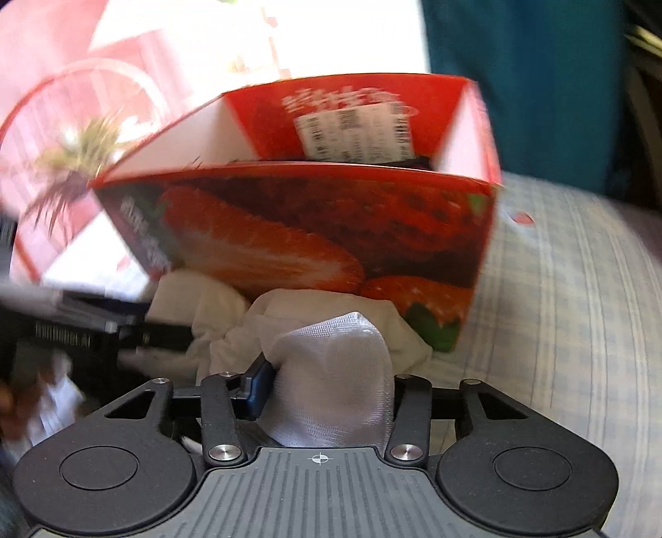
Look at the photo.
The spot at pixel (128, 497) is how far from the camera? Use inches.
1.5 inches
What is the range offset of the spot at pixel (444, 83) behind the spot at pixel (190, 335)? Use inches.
2.1 inches
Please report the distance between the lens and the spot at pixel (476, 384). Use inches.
3.3 inches
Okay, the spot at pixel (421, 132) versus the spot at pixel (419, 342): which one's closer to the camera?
the spot at pixel (419, 342)
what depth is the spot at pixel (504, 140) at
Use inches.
12.8 inches
